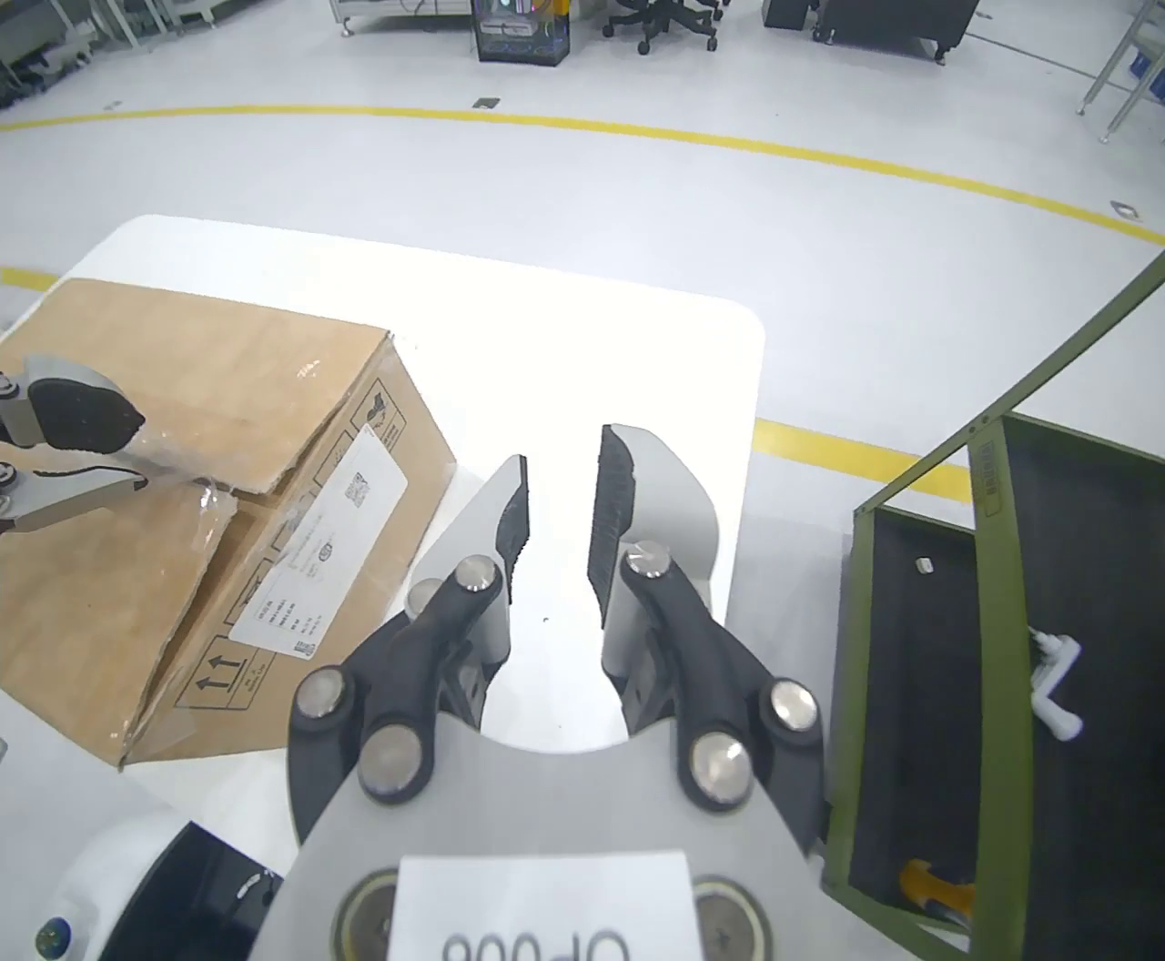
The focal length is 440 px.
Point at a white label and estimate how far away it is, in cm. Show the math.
Pixel: (319, 547)
Opposite edges: (266, 649), (392, 456)
Apparent span = √((392 - 266)² + (649 - 456)²) = 230 px
Physical span ≈ 12.8 cm
Distance from the camera = focal length × physical span / apparent span = 440 × 12.8 / 230 = 24.5 cm
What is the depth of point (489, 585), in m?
0.08
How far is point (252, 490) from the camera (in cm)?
20.8
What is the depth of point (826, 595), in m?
0.90
